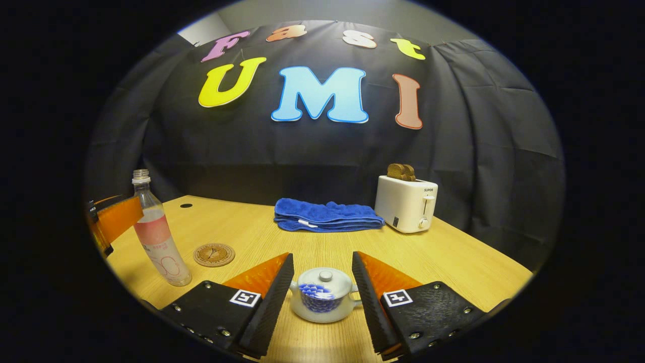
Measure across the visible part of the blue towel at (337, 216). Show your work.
Real size ≈ 32.7 cm
Opposite edges: (275, 213), (382, 219)
Apparent size = √((382 - 275)² + (219 - 213)²) = 107 px
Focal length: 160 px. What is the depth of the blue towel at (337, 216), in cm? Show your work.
Distance from the camera = focal length · real size / apparent size = 160 · 32.7 / 107 = 48.9 cm
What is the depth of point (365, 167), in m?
0.61
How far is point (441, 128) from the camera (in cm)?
59.1
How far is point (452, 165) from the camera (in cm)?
56.2
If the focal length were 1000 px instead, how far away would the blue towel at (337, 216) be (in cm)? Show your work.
Distance from the camera = focal length · real size / apparent size = 1000 · 32.7 / 107 = 305.6 cm
